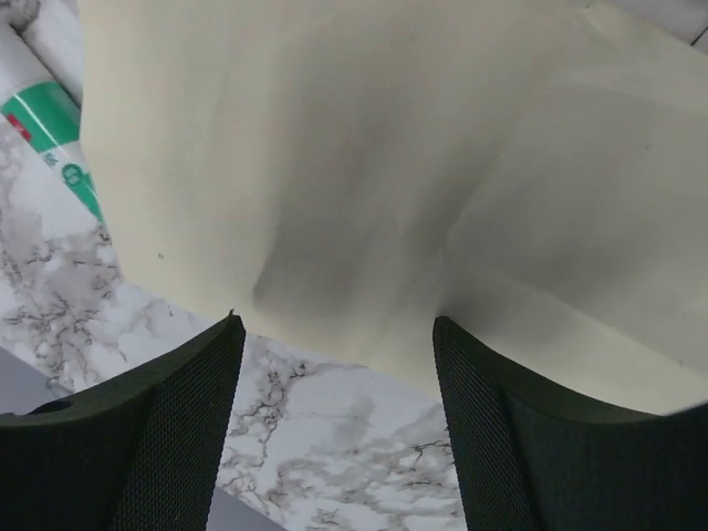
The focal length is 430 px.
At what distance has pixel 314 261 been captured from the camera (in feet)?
0.513

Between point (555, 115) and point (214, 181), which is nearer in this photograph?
point (555, 115)

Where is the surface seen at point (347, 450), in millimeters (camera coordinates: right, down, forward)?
(-5, 92, 222)

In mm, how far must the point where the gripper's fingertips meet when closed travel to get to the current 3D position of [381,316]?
19

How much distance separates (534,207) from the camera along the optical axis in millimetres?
117

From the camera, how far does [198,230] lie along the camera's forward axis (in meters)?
0.168

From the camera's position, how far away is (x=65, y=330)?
0.249 meters

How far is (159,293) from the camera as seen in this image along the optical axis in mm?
197

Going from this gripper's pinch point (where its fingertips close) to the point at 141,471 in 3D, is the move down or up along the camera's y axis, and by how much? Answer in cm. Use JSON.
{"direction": "down", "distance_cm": 1.8}

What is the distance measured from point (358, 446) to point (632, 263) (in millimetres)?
153

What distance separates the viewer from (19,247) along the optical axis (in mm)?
214

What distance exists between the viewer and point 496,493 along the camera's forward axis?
0.086m

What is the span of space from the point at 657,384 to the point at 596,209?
67 millimetres

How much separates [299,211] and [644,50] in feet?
0.333

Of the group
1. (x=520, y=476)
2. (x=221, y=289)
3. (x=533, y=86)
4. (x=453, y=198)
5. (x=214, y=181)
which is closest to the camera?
(x=520, y=476)

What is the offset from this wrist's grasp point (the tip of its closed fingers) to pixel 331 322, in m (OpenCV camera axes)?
(-0.004, 0.002, 0.023)

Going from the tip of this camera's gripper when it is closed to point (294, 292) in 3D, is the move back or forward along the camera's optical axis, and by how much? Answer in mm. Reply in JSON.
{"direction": "forward", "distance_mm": 20}

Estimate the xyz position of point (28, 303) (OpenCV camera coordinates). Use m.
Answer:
(-0.189, 0.019, 0.245)

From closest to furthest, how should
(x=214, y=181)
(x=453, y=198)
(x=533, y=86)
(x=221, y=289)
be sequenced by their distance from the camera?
(x=533, y=86), (x=453, y=198), (x=214, y=181), (x=221, y=289)

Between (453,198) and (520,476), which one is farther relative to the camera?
(453,198)

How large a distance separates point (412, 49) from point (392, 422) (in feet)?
0.498

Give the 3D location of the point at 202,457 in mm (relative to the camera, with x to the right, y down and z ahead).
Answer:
(-39, 48, 110)

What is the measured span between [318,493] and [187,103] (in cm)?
22.8

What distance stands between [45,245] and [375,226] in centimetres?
16.9

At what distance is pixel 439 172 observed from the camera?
0.121m

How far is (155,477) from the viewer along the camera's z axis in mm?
84

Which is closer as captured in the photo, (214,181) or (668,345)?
(668,345)
